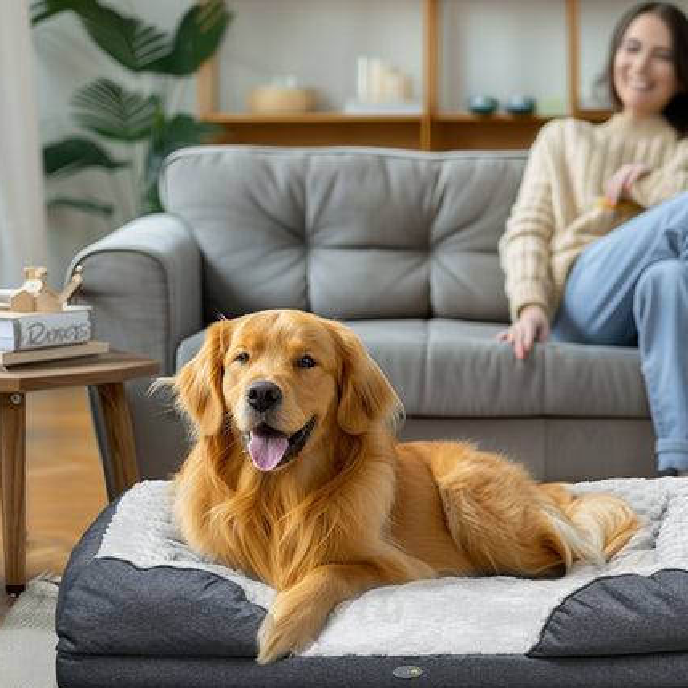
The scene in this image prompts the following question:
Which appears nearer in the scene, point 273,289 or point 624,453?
point 624,453

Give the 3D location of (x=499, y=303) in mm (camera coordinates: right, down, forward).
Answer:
(378, -97, 3241)

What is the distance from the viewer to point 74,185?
5.41m

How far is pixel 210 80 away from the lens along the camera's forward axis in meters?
5.23

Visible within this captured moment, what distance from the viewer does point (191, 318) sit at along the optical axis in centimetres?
297

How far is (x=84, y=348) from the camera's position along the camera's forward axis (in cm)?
241

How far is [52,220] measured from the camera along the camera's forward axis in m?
5.33

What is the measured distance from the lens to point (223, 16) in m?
5.06

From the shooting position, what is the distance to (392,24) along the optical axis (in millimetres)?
5373

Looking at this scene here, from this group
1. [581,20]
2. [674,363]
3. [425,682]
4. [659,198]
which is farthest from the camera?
[581,20]

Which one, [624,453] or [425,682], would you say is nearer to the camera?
[425,682]

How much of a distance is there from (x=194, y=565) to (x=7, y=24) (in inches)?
129

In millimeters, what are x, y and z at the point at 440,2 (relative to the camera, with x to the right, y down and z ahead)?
(385, -1367, 5328)

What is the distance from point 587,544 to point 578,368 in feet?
2.11

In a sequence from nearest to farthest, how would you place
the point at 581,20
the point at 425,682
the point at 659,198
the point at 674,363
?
the point at 425,682
the point at 674,363
the point at 659,198
the point at 581,20

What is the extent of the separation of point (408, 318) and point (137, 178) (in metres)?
2.36

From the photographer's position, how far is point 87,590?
1748mm

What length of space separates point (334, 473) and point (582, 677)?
0.47 meters

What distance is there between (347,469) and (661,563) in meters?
0.47

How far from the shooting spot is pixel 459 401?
267 cm

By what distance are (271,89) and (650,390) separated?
2.90 m

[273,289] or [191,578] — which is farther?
[273,289]

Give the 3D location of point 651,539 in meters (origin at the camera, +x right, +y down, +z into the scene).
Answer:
(0.50, 0.32, 2.16)
